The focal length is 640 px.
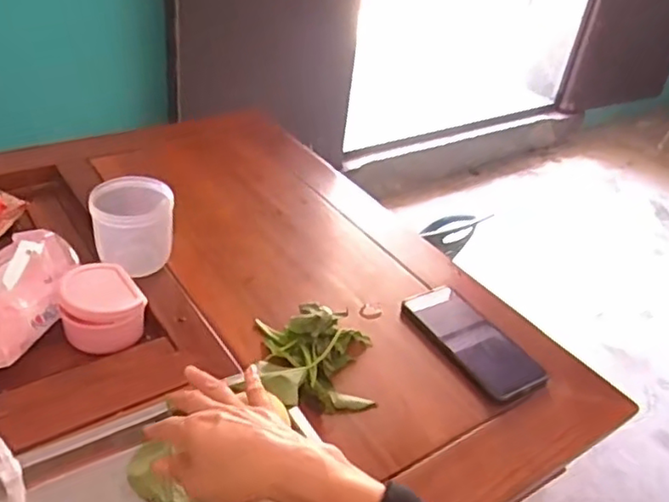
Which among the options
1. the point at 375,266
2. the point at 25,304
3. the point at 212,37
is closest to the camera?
the point at 25,304

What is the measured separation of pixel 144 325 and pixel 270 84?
122.8 centimetres

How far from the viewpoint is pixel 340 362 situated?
64.2 cm

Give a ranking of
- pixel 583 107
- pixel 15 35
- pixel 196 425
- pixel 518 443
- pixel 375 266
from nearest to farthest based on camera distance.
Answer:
pixel 196 425 < pixel 518 443 < pixel 375 266 < pixel 15 35 < pixel 583 107

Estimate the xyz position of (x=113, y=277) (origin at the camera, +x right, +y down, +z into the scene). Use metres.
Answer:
(-0.239, 0.029, 0.687)

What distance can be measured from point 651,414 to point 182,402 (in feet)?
5.083

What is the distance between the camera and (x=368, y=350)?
2.262ft

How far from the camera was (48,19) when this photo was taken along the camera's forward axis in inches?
57.47

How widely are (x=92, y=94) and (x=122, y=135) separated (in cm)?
54.9

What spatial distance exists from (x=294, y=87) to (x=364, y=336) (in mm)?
1269

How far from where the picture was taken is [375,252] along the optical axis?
0.837m

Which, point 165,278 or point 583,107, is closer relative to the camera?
point 165,278

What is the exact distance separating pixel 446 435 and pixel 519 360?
141 millimetres

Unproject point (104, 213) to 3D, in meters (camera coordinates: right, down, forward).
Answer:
(-0.248, -0.040, 0.683)

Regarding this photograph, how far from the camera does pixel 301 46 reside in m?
1.742

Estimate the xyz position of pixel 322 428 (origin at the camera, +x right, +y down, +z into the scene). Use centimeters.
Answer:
(-1.1, 16.2, 58.6)

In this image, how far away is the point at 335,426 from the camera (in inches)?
23.35

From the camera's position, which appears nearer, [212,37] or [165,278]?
[165,278]

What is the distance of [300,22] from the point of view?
1.697m

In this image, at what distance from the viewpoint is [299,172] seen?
98.8 cm

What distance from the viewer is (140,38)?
1556mm

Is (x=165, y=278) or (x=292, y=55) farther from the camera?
(x=292, y=55)

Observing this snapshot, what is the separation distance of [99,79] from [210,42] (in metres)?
0.321
